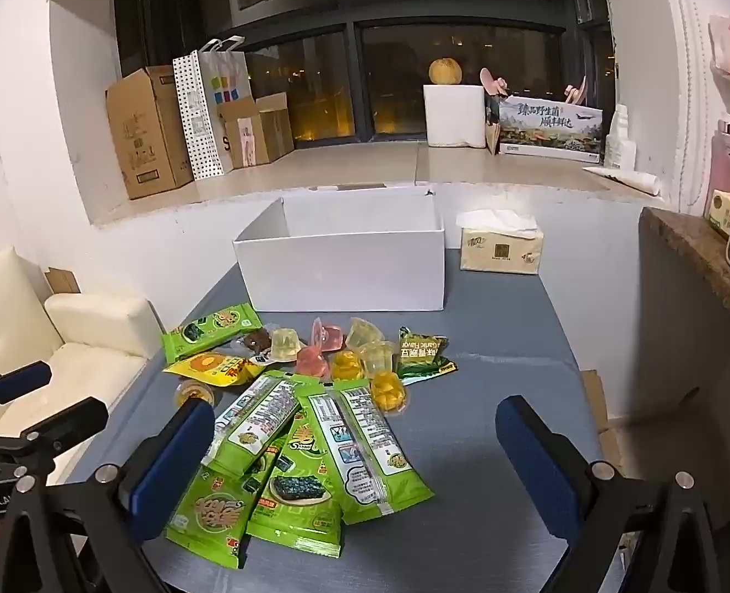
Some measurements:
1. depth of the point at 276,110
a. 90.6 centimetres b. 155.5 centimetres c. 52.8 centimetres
a
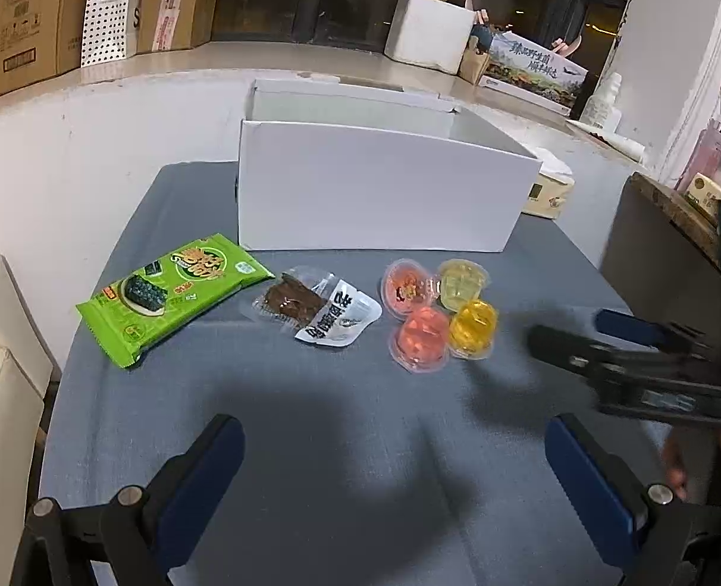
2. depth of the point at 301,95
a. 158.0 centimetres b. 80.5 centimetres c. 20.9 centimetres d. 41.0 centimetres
d
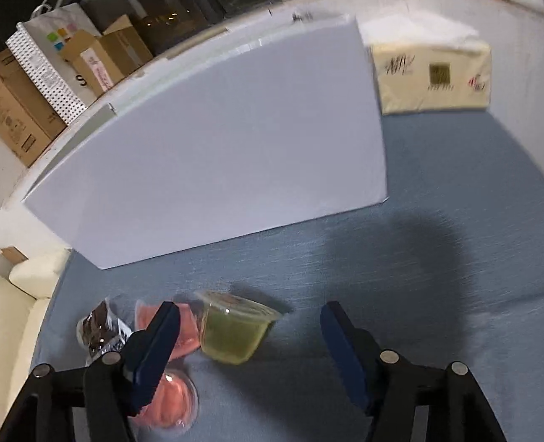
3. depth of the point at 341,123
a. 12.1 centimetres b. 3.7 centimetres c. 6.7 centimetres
a
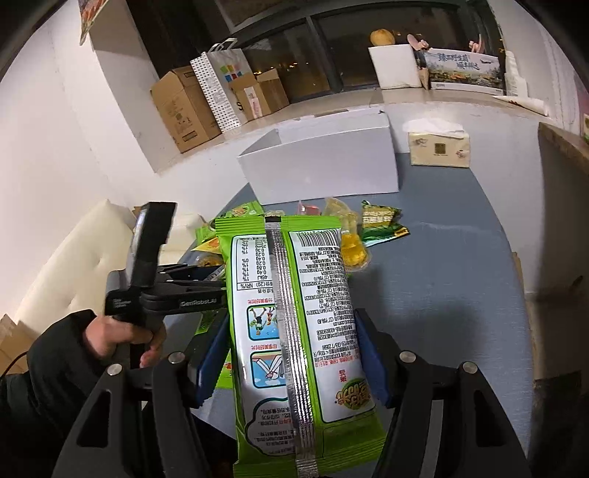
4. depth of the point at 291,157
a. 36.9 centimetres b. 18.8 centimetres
a
